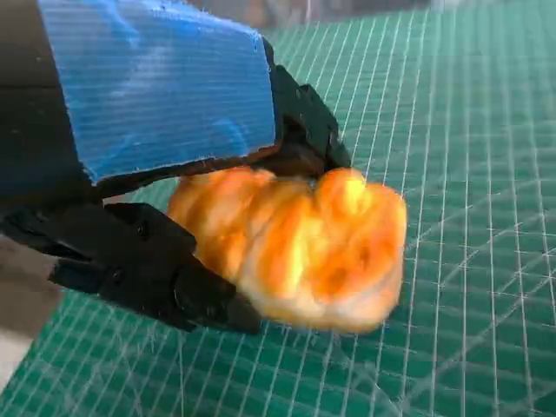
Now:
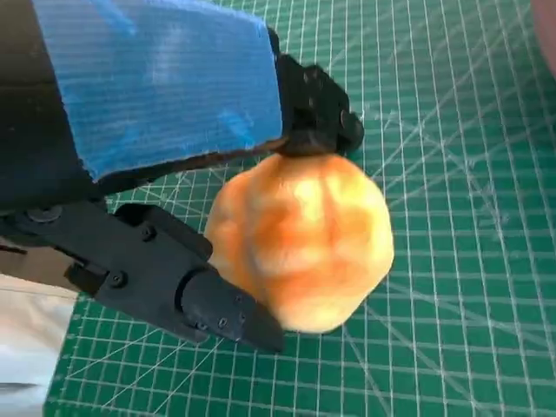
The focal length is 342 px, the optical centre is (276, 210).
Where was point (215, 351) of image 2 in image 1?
out of view
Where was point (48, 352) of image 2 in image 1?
out of view
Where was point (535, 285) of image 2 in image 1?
out of view
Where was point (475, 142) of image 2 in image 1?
out of view
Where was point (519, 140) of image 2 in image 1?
out of view
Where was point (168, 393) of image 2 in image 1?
out of view
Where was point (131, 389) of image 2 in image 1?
out of view
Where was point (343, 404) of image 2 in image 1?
out of view
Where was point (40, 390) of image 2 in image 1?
out of view
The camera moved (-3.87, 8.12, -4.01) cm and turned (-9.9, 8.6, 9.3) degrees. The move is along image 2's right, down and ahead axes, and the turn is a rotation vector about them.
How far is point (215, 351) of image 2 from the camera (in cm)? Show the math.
Match in image 1: out of view, so can't triangulate
Depth by eye ≈ 15.6 cm
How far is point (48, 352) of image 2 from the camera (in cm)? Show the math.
Match in image 1: out of view, so can't triangulate
Depth by eye ≈ 17.7 cm
